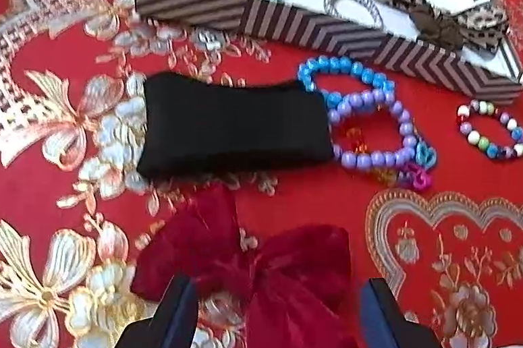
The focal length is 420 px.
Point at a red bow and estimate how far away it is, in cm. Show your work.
Location: (291, 282)
Edges: (175, 214), (355, 345)
Size in pixels = √((355 − 175)² + (345 − 214)²) = 223 px
Actual size ≈ 10.4 cm
Depth = focal length × actual size / size in pixels = 420 × 10.4 / 223 = 19.6 cm
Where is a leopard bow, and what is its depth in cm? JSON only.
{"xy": [478, 27], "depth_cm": 33.5}
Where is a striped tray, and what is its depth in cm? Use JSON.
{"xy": [475, 72], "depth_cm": 29.8}
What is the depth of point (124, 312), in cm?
18.2
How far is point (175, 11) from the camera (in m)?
0.263
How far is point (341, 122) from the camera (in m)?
0.266
